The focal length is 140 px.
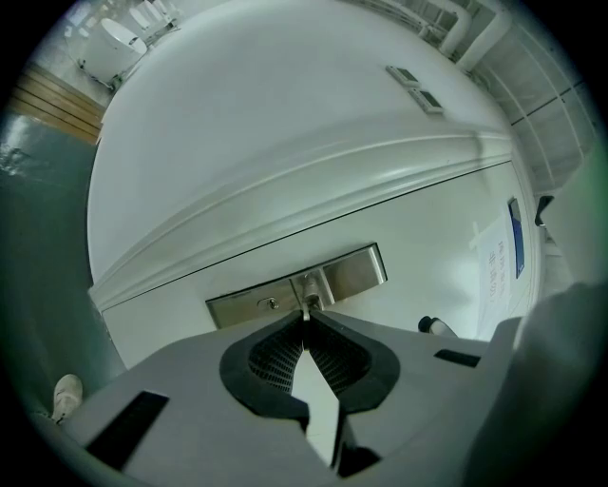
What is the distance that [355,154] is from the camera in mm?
202

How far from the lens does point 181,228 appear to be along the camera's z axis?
0.215m

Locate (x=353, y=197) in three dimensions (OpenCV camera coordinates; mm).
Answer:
(81, -74, 220)

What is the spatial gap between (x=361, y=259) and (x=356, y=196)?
0.334 feet

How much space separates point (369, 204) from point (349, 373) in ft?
0.752

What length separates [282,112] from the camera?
0.229m

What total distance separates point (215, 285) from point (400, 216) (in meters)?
0.352

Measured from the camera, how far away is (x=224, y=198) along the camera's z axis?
0.210 meters

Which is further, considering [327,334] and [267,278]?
[267,278]

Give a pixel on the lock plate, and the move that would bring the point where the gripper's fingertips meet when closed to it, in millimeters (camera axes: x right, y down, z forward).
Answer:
[296, 288], offset (-19, 18, 108)

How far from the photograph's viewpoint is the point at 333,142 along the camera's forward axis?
0.205m

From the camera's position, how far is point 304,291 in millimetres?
201

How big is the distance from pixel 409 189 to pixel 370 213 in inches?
3.90

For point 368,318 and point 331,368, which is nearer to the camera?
point 331,368

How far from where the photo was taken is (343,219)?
22.5 cm

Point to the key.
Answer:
(307,307)

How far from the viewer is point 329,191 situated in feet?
0.708

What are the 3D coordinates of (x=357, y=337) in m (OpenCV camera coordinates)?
(0.028, 0.049, 0.065)

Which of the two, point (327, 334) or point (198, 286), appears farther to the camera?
point (198, 286)
